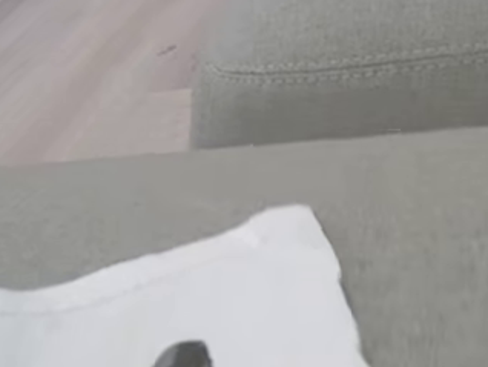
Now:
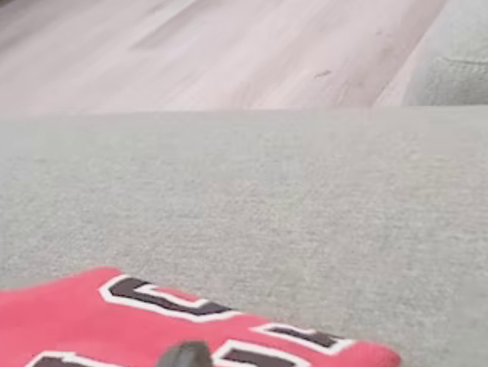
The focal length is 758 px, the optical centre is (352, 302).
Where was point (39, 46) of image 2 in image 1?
out of view
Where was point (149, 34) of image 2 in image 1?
out of view
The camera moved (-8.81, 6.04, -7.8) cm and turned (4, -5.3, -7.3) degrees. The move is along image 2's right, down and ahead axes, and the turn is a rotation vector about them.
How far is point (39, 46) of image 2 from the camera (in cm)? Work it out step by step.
Same point in image 1: out of view, so can't triangulate
Depth ≈ 188.1 cm
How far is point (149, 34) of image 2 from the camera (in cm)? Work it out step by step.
Same point in image 1: out of view, so can't triangulate
Depth ≈ 180.0 cm
